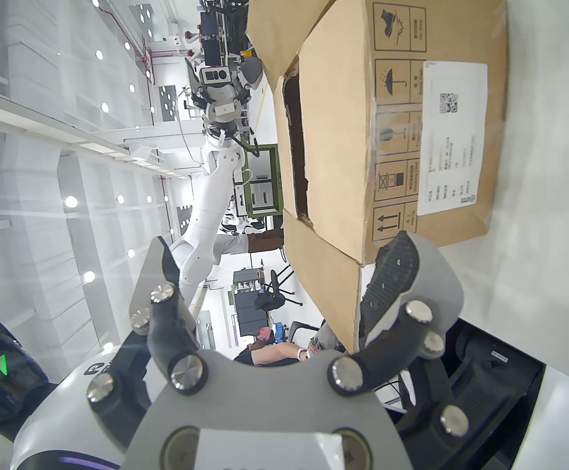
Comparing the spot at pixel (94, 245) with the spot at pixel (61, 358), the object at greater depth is the spot at pixel (94, 245).
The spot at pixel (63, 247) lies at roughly 12.4 feet from the camera.
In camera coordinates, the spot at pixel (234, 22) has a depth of 12.7 feet.
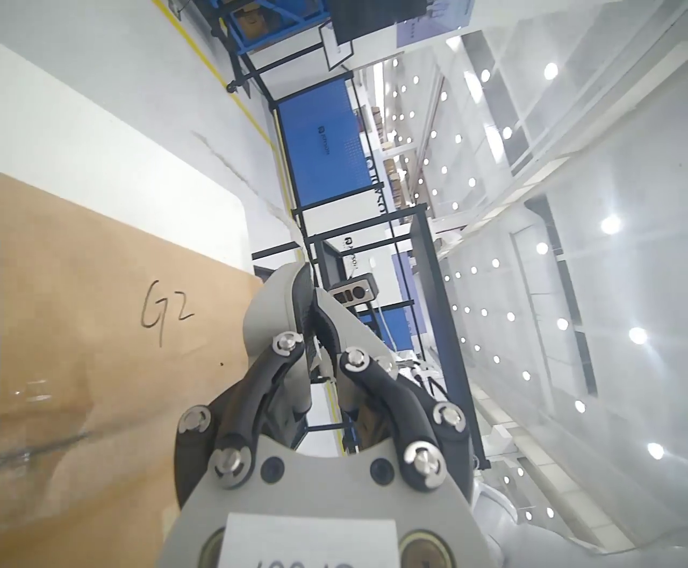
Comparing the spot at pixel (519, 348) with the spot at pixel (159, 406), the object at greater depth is the spot at pixel (519, 348).
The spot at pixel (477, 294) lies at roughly 18.8 feet from the camera.
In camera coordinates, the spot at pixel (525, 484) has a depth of 13.0 feet.
